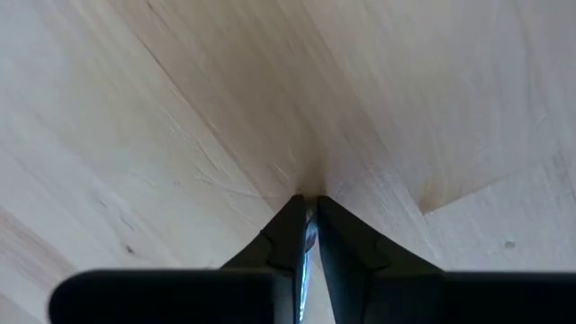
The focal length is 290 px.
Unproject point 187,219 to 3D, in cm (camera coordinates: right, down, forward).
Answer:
(-3.7, 2.3, 11.1)

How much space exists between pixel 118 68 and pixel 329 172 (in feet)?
0.237

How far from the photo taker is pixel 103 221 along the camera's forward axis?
0.114 meters

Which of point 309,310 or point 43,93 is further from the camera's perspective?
point 309,310

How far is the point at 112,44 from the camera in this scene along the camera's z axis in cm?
8.3

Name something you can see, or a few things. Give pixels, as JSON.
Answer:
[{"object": "paintbrush", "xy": [309, 236]}]

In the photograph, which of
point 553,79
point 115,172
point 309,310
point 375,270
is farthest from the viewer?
point 309,310

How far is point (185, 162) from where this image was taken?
99 millimetres

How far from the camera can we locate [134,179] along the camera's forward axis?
10.4 cm

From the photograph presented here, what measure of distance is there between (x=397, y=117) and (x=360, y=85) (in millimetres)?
15

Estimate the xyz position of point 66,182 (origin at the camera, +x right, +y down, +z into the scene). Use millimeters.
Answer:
(-80, 8, 106)

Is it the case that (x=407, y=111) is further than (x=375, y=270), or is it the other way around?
(x=407, y=111)

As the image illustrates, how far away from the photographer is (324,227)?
0.304 feet

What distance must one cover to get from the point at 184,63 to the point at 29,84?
0.050m

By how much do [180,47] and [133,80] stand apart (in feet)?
0.061

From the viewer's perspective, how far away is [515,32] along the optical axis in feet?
0.249

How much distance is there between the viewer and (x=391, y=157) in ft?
0.309

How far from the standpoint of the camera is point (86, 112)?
0.304 feet
